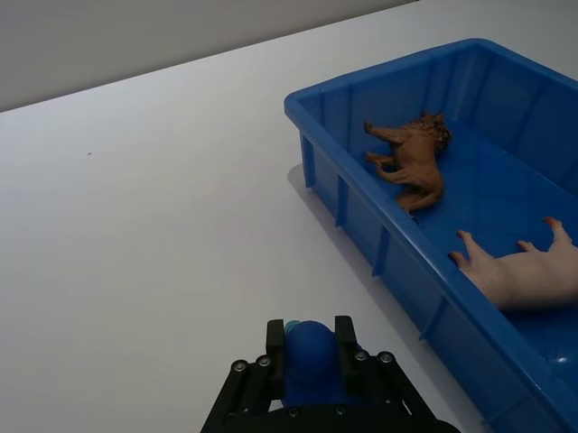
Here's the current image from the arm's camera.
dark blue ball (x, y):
(309, 360)
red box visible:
no
